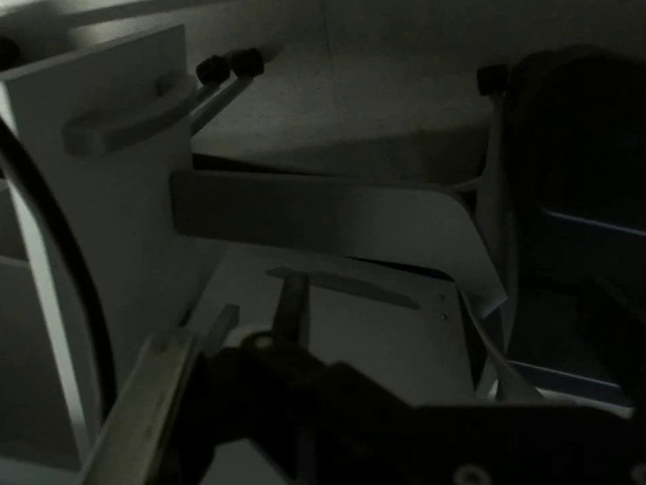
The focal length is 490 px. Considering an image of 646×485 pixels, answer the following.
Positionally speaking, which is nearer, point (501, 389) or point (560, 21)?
point (501, 389)

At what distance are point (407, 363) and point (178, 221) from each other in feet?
0.747

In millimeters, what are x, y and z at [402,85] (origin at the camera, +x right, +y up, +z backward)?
(161, 318, -991)

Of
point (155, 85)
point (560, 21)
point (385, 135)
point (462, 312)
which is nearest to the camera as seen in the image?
point (155, 85)

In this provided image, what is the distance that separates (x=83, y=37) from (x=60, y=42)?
57mm

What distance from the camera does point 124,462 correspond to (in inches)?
3.18

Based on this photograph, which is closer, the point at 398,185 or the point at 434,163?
the point at 398,185

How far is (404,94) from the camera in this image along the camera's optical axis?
1.001 meters

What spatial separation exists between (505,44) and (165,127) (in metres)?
0.841

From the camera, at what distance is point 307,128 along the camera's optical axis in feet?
3.503

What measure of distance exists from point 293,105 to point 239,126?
0.130 m

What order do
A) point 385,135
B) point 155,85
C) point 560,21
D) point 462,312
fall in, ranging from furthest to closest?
point 385,135 → point 560,21 → point 462,312 → point 155,85

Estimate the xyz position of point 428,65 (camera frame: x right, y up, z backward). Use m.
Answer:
(0.210, 0.350, -0.962)

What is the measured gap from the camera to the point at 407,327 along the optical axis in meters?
0.470

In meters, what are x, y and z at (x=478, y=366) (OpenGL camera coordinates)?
(0.145, -0.116, -0.451)

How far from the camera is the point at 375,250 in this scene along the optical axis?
0.356 meters

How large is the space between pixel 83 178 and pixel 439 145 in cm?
88.7

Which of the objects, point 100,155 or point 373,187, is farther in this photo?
point 373,187

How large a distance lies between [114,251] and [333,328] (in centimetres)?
21.0

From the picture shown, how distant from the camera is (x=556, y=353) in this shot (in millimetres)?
845

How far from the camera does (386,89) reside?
100.0 centimetres

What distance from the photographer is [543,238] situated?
733 mm

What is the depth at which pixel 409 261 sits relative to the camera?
35.8 cm
